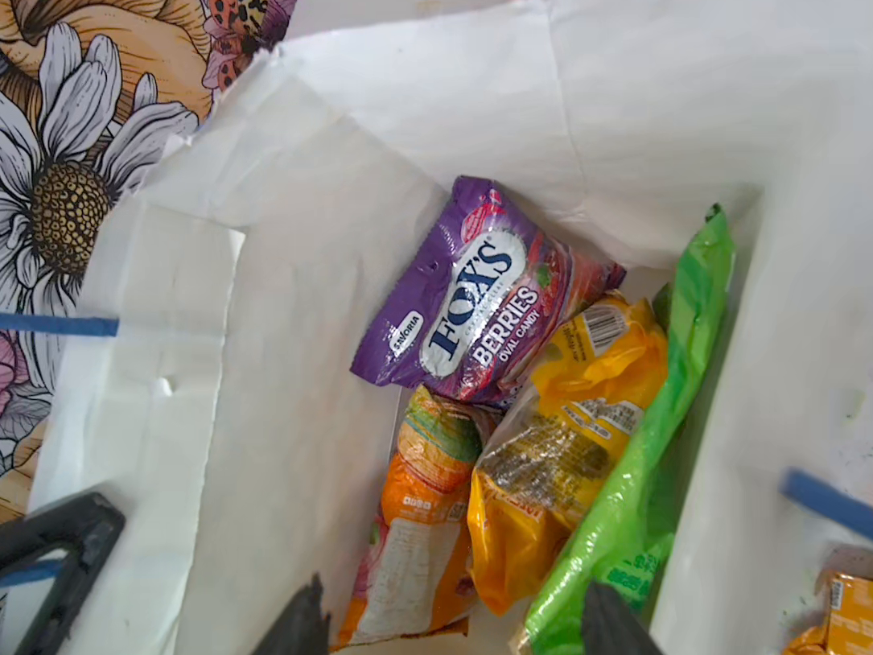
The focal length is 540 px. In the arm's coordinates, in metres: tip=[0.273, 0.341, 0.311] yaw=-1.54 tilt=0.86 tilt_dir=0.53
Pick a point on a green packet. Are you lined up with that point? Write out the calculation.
Green packet: pixel (621, 542)
Going straight down, the gripper lands at: (620, 530)
Gap right in the image ≈ -0.001 m
Gap up in the image ≈ -0.004 m
Image right, in the arm's axes = (cos(yaw), sin(yaw)) = (cos(-1.54), sin(-1.54)) = (0.031, -1.000)
Image up, in the arm's axes = (-sin(yaw), cos(yaw)) = (1.000, 0.031)
Move = gap right · image right + gap up · image up = -0.001 · (0.031, -1.000) + (-0.004) · (1.000, 0.031) = (-0.004, 0.001) m
Goal = tip + move = (0.273, 0.341) + (-0.004, 0.001) = (0.269, 0.342) m
Distance to move = √((-0.004)² + 0.001²) = 0.004 m
Lined up (within 0.02 m)? 0.004 < 0.02, so yes
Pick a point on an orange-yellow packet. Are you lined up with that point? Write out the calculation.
Orange-yellow packet: pixel (573, 422)
Going straight down, the gripper lands at: (620, 530)
Gap right in the image ≈ -0.027 m
Gap up in the image ≈ 0.043 m
Image right, in the arm's axes = (cos(yaw), sin(yaw)) = (cos(-1.54), sin(-1.54)) = (0.031, -1.000)
Image up, in the arm's axes = (-sin(yaw), cos(yaw)) = (1.000, 0.031)
Move = gap right · image right + gap up · image up = -0.027 · (0.031, -1.000) + 0.043 · (1.000, 0.031) = (0.042, 0.028) m
Goal = tip + move = (0.273, 0.341) + (0.042, 0.028) = (0.315, 0.369) m
Distance to move = √(0.042² + 0.028²) = 0.050 m
Lined up (within 0.02 m)? 0.050 ≥ 0.02, so no
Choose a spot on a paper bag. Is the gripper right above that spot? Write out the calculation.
Paper bag: pixel (750, 83)
Going straight down, the gripper lands at: (620, 530)
Gap right in the image ≈ 0.062 m
Gap up in the image ≈ 0.115 m
Image right, in the arm's axes = (cos(yaw), sin(yaw)) = (cos(-1.54), sin(-1.54)) = (0.031, -1.000)
Image up, in the arm's axes = (-sin(yaw), cos(yaw)) = (1.000, 0.031)
Move = gap right · image right + gap up · image up = 0.062 · (0.031, -1.000) + 0.115 · (1.000, 0.031) = (0.117, -0.058) m
Goal = tip + move = (0.273, 0.341) + (0.117, -0.058) = (0.390, 0.283) m
Distance to move = √(0.117² + (-0.058)²) = 0.131 m
Lined up (within 0.02 m)? 0.131 ≥ 0.02, so no
